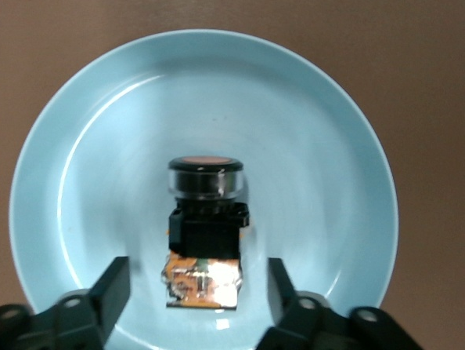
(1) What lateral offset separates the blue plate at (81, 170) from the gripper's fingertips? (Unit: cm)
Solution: 6.0 to the left
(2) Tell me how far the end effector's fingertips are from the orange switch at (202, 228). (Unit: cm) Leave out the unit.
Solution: 5.0
